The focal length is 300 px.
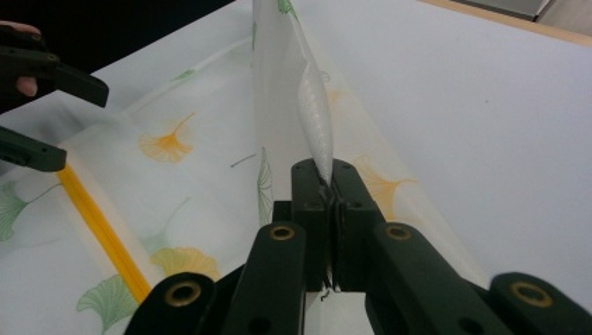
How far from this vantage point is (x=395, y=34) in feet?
1.096

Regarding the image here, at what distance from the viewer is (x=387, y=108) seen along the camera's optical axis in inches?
10.52

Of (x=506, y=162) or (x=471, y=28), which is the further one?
(x=471, y=28)

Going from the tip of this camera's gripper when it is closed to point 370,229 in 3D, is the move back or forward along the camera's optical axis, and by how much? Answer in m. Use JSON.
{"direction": "back", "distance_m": 0.038}

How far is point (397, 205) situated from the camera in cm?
20.8

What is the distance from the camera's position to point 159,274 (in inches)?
7.62

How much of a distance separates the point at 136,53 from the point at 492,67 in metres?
0.383

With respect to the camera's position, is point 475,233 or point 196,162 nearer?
point 475,233

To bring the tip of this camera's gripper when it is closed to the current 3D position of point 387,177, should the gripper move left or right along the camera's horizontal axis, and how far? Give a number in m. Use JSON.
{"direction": "right", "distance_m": 0.059}

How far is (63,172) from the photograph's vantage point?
254 mm

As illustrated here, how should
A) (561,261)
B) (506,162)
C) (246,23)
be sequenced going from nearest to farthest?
(561,261) → (506,162) → (246,23)

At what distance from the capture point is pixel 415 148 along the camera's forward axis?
237 millimetres

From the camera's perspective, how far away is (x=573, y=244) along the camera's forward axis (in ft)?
0.595

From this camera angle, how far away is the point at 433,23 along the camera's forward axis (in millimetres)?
340

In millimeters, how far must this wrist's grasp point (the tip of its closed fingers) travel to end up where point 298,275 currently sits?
59

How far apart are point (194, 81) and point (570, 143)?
33.2 cm

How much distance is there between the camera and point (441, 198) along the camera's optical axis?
0.683 feet

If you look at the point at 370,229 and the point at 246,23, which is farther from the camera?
the point at 246,23

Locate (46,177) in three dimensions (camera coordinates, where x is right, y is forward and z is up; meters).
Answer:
(-0.208, 0.251, -0.009)

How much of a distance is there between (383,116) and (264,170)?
0.114m

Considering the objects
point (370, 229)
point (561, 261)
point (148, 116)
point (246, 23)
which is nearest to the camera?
point (370, 229)

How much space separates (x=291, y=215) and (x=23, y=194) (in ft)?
0.893

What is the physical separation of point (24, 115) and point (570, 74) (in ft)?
1.711

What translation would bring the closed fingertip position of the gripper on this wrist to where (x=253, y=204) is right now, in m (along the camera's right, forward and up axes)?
(-0.039, 0.106, -0.020)

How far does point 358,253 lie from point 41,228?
254 millimetres

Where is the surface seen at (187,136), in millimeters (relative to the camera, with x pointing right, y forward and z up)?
(-95, 269, 28)

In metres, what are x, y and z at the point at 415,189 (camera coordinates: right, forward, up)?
(0.085, 0.215, -0.016)
